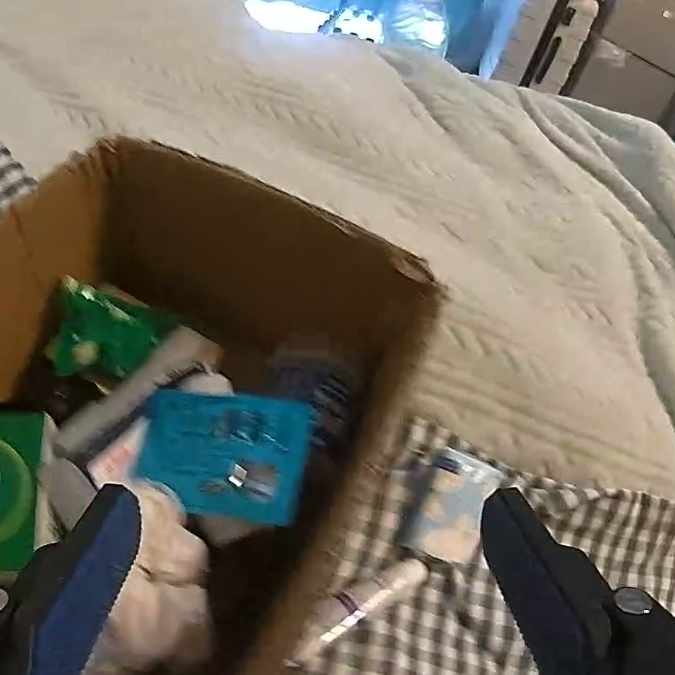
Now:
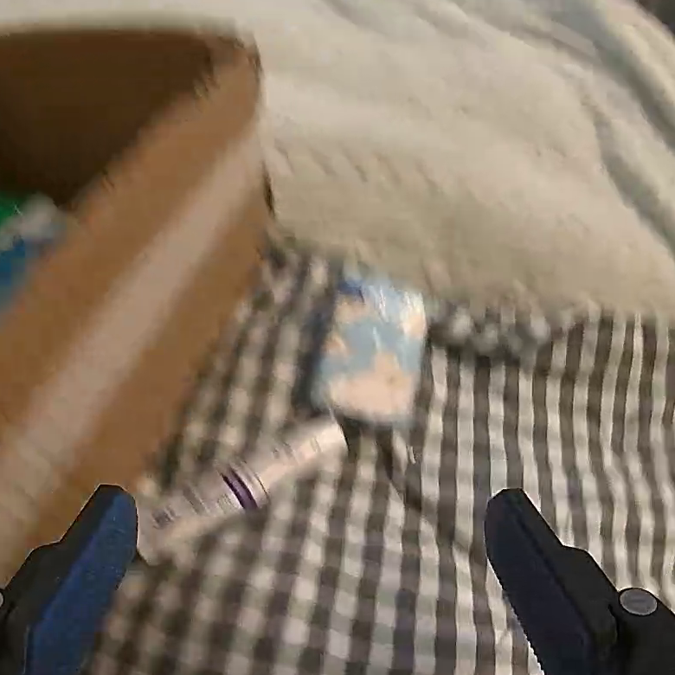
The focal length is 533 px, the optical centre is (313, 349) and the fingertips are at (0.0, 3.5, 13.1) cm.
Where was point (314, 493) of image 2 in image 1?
[398, 612]
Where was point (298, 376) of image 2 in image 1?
[399, 523]
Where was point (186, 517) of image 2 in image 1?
[317, 634]
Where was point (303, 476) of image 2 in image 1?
[394, 601]
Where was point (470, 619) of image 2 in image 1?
out of view
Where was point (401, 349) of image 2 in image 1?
[477, 512]
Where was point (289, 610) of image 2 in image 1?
out of view
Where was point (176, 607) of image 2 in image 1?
out of view
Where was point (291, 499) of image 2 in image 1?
[384, 618]
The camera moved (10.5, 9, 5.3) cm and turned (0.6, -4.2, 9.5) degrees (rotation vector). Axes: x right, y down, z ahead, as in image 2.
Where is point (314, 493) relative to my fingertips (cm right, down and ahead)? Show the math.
In image 1: (398, 612)
Lens distortion: too large to triangulate
Estimated depth ≈ 24.7 cm
Right of the camera ≈ 0.1 cm
Down from the camera ≈ 6.9 cm
Offset = (right, down, depth) − fingertips = (0.1, 6.9, 24.7) − (0.0, 3.5, 13.1) = (0.1, 3.4, 11.6) cm
Would the fingertips close on that exact spot? no
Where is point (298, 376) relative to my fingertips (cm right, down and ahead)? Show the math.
In image 1: (399, 523)
Lens distortion: small
With the camera's turn undone = (399, 523) rotated by (-0.6, 4.2, -9.5) degrees = (469, 512)
Parallax in x = 469 − 298 = 171 px
Pixels from centre = 469 − 313 = 156 px
Depth = (focal length × move right − pixels from centre × move ahead) / parallax = (533 × 10.5 − 156 × 5.3) / 171 = (5596.5 − 826.8) / 171 = 4769.7 / 171 = 27.9 cm
Right of the camera = (x − centre x) × depth / focal length = (298 − 313) × 27.9 / 533 = -0.8 cm
Down from the camera = (y − centre y) × depth / focal length = (376 − 349) × 27.9 / 533 = 1.4 cm
Offset = (right, down, depth) − fingertips = (-0.8, 1.4, 27.9) − (0.0, 3.5, 13.1) = (-0.8, -2.1, 14.8) cm
Would the fingertips close on that exact spot? no
